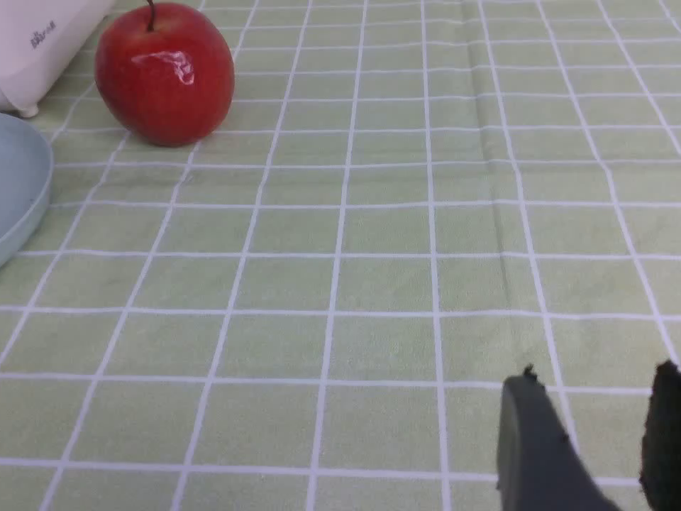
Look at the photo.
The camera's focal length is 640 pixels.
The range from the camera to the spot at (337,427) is 0.247 metres.
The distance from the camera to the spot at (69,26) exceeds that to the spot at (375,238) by 0.122 metres.
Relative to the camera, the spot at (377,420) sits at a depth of 0.249 metres.
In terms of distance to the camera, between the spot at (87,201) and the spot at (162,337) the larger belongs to the spot at (87,201).
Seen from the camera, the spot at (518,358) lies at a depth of 0.265 metres.
